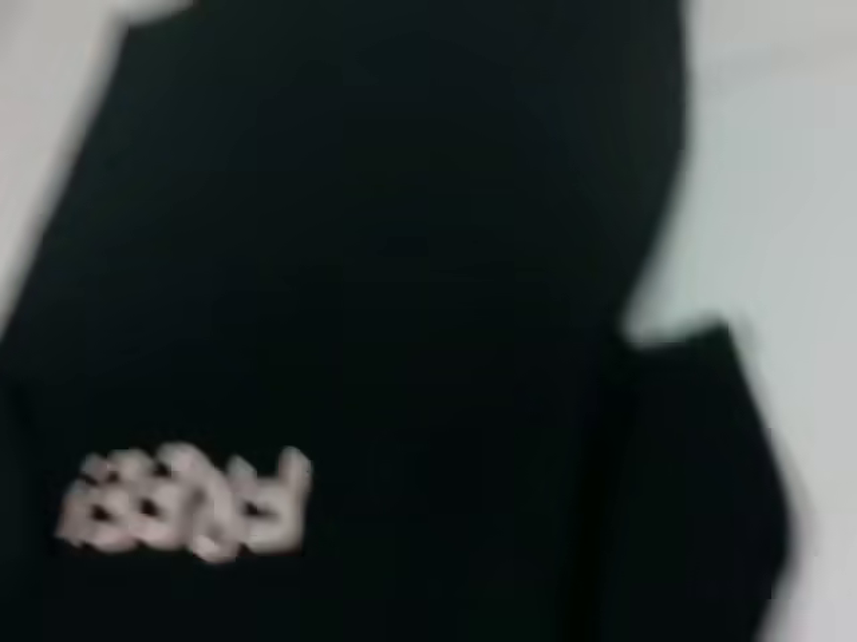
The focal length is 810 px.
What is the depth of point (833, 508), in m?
0.269
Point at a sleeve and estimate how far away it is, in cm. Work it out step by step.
Location: (694, 545)
Edge pixels: (614, 483), (782, 491)
Size in the image = sqrt((782 - 614)^2 + (491 - 483)^2) = 168 px
Real size ≈ 5.9 cm
Distance from the camera = focal length * real size / size in the image = 810 * 5.9 / 168 = 28.4 cm
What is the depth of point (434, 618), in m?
0.327
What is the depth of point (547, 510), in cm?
32.2
